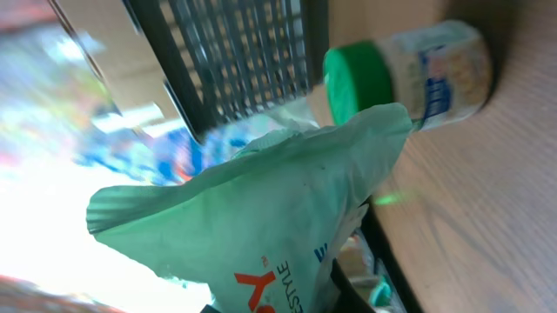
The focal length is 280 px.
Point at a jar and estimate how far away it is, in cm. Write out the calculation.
Pixel: (422, 69)
Endpoints: (397, 34), (421, 129)
Apparent size = √((421 - 397)² + (129 - 34)²) = 98 px
Physical size ≈ 5.8 cm
Distance = focal length × physical size / apparent size = 280 × 5.8 / 98 = 16.6 cm
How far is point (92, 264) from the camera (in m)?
1.346
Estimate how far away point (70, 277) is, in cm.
138.9
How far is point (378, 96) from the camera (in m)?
0.155
